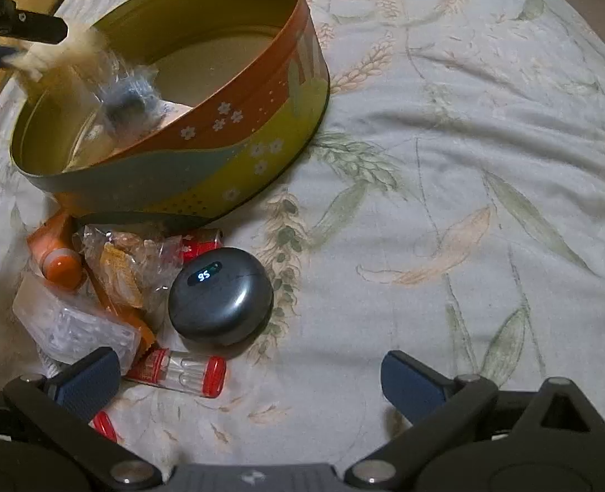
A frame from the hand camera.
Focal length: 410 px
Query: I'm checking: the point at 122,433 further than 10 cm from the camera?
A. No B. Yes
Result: B. Yes
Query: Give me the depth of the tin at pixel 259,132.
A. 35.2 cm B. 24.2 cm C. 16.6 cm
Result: B. 24.2 cm
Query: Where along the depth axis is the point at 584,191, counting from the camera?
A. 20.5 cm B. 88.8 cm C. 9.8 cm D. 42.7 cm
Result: A. 20.5 cm
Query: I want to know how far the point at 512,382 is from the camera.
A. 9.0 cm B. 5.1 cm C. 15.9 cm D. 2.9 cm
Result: C. 15.9 cm
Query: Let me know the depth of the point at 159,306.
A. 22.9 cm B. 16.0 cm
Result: A. 22.9 cm
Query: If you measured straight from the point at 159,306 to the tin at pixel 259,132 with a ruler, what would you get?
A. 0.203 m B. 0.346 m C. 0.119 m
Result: C. 0.119 m
